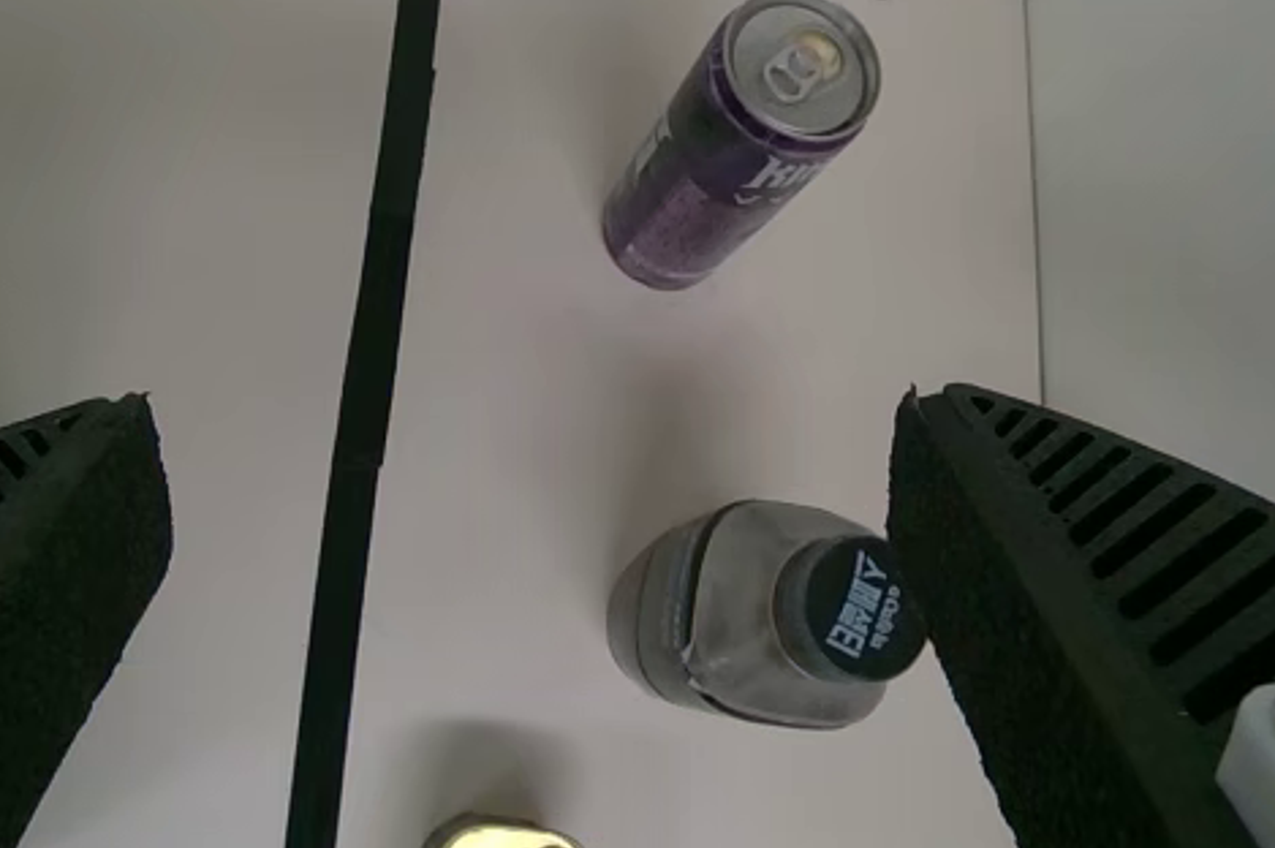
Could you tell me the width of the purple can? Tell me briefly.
Around 5.2 centimeters, I'd say.
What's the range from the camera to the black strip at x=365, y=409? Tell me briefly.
The black strip at x=365, y=409 sits about 42.9 centimeters away.
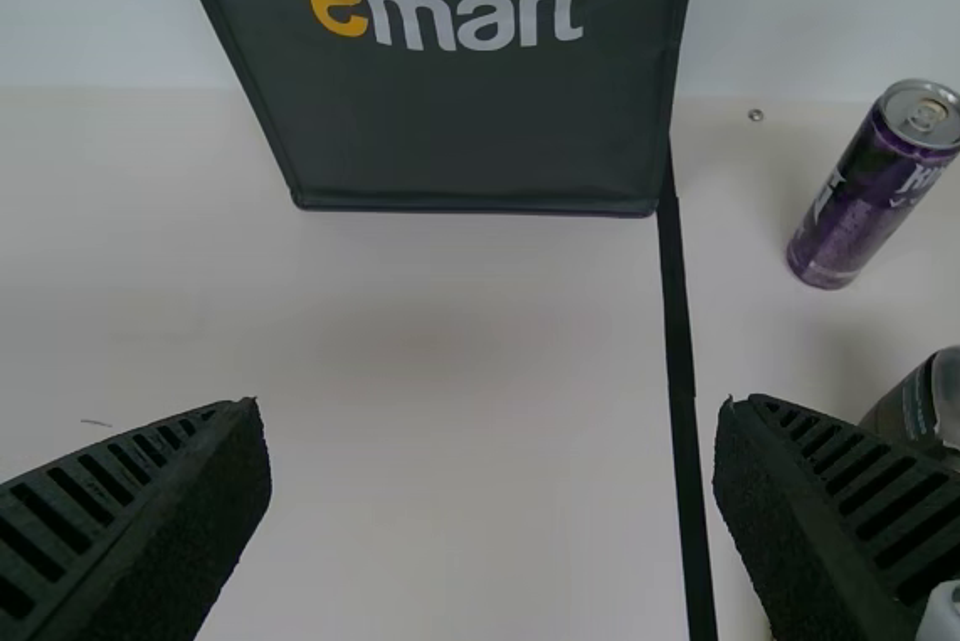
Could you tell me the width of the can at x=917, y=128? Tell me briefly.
Around 5.6 centimeters, I'd say.
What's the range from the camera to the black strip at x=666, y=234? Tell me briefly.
The black strip at x=666, y=234 sits about 52.7 centimeters away.
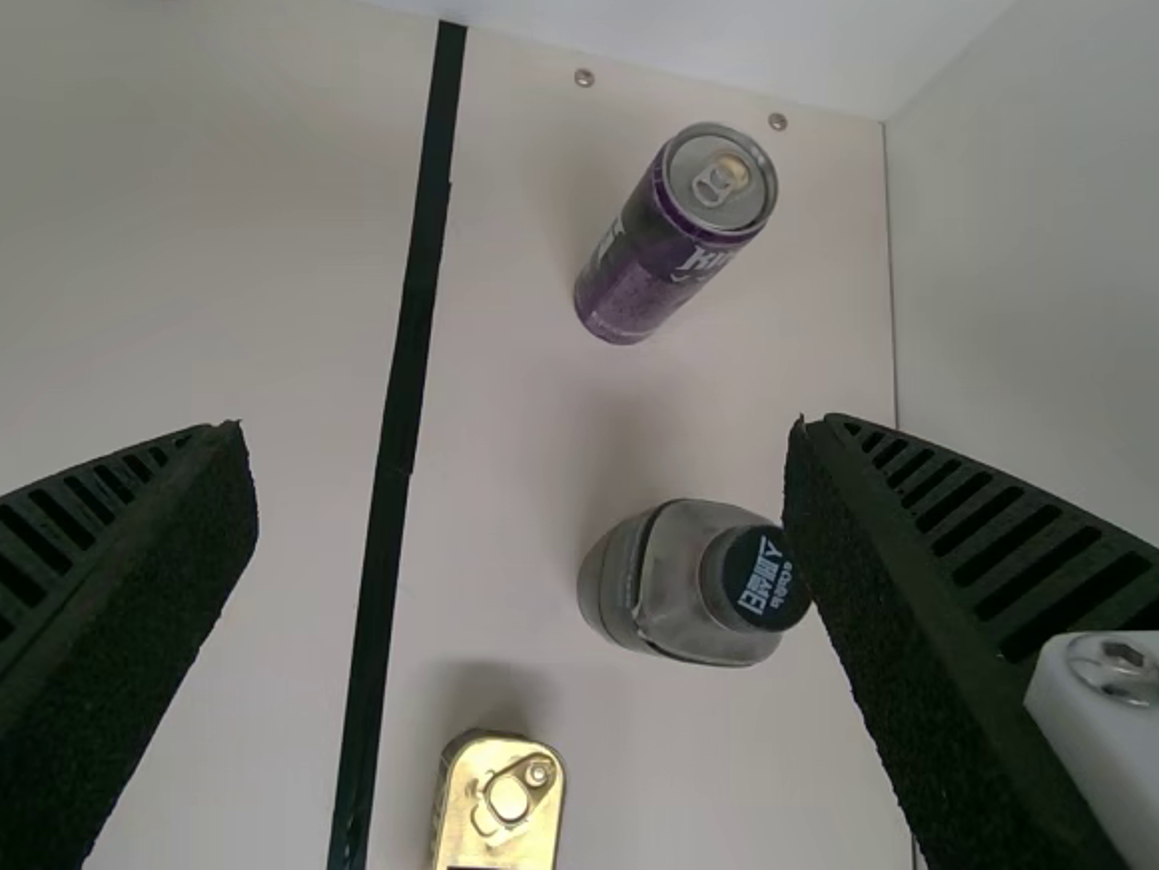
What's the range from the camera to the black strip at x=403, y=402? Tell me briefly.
The black strip at x=403, y=402 sits about 43.3 centimeters away.
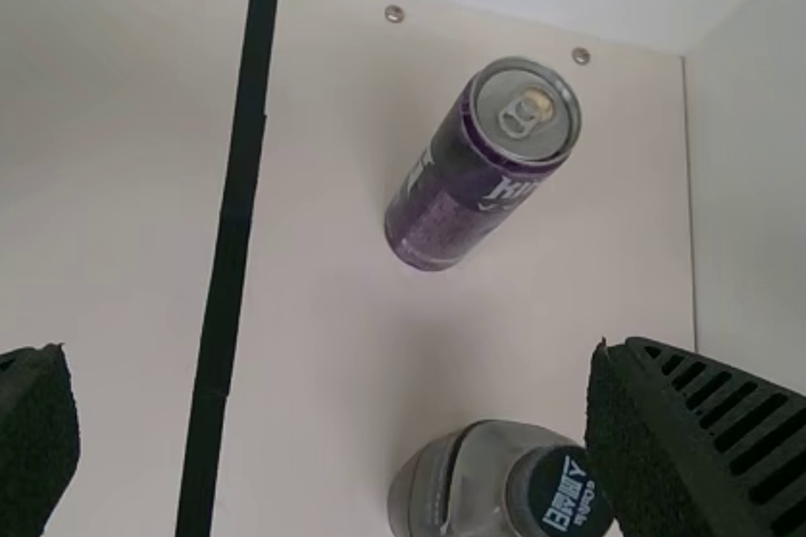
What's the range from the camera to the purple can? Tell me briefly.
The purple can sits about 33.6 centimeters away.
